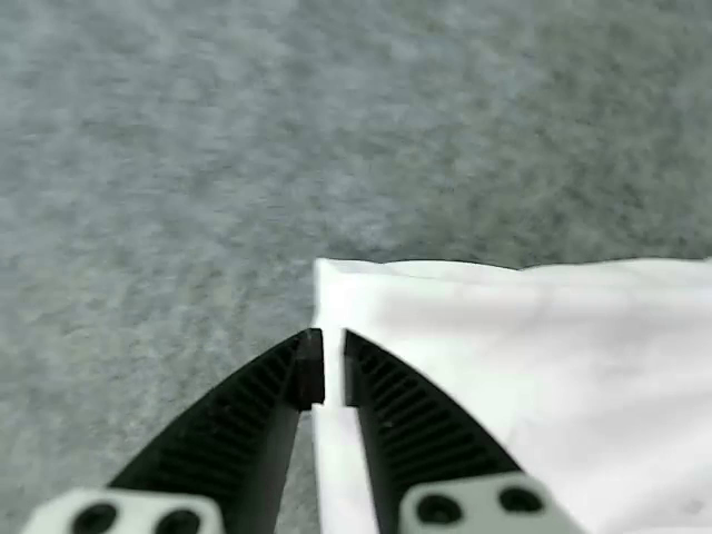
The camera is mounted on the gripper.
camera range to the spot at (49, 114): 166 mm.
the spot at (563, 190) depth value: 171 mm.
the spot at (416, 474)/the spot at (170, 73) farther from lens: The spot at (170, 73).
